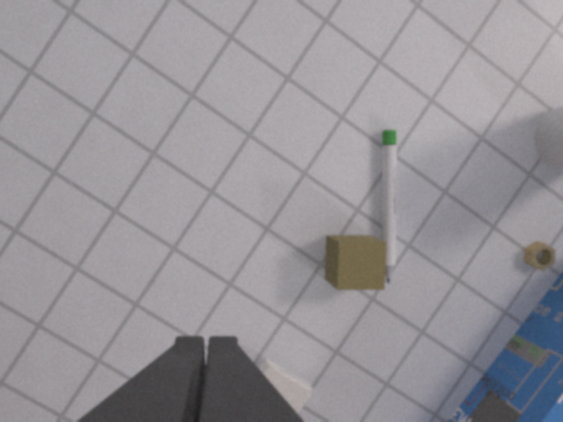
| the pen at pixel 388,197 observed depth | 39 cm |
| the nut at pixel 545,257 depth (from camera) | 42 cm |
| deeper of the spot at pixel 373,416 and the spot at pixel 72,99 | the spot at pixel 373,416 |
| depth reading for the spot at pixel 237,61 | 37 cm |
